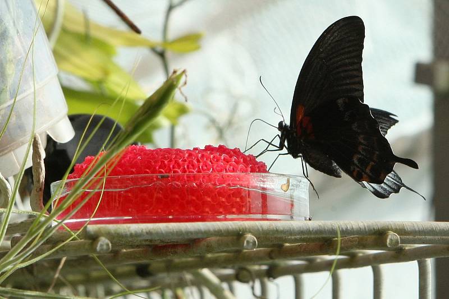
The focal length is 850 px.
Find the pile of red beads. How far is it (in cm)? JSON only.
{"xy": [177, 185], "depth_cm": 31.0}
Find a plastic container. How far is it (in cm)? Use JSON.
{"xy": [186, 197], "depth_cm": 30.9}
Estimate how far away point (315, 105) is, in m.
0.37
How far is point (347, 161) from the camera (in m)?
0.36
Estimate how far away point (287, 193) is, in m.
0.32
